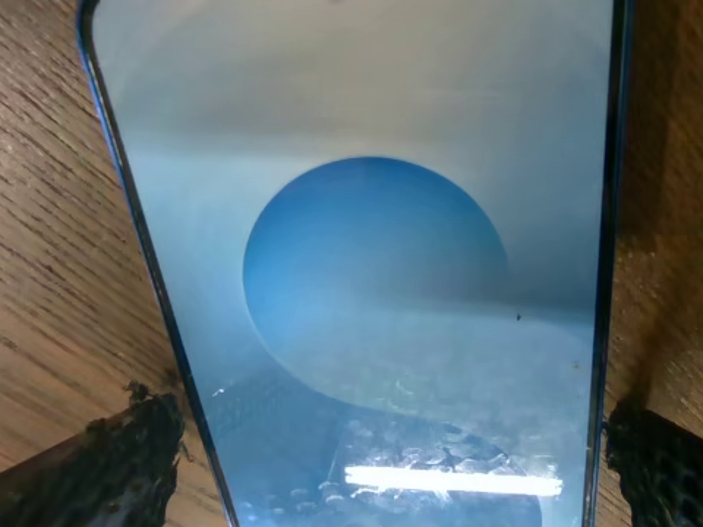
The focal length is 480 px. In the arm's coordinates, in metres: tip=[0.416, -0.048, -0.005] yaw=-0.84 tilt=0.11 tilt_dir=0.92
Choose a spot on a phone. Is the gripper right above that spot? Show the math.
Phone: at (365, 144)
Going straight down, the gripper lands at: (401, 432)
Gap right in the image ≈ -0.005 m
Gap up in the image ≈ 0.057 m
Image right, in the arm's axes = (cos(yaw), sin(yaw)) = (cos(-0.84), sin(-0.84)) = (0.667, -0.745)
Image up, in the arm's axes = (-sin(yaw), cos(yaw)) = (0.745, 0.667)
Move = gap right * image right + gap up * image up = -0.005 * (0.667, -0.745) + 0.057 * (0.745, 0.667) = (0.039, 0.042) m
Goal = tip + move = (0.416, -0.048) + (0.039, 0.042) = (0.455, -0.006) m
Length of the move = sqrt(0.039^2 + 0.042^2) = 0.057 m
Lined up (within 0.02 m)? 0.057 >= 0.02, so no
